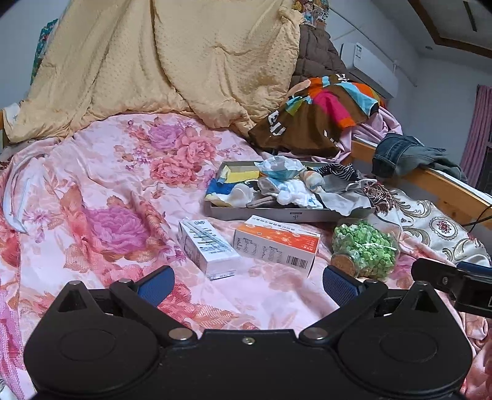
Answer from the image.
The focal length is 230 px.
**What's the overall length of the crumpled face mask? Use cm.**
10.3 cm.

**What is the depth value of the crumpled face mask? Use cm.**
46.1 cm.

**Which one is deeper in the image, the pink floral bedspread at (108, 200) or the small plush toy?**
The small plush toy.

**Of the grey metal tray and the yellow quilt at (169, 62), which has the smaller depth?**
The grey metal tray.

**the white cloth vs the white carton, which is further away**
The white cloth.

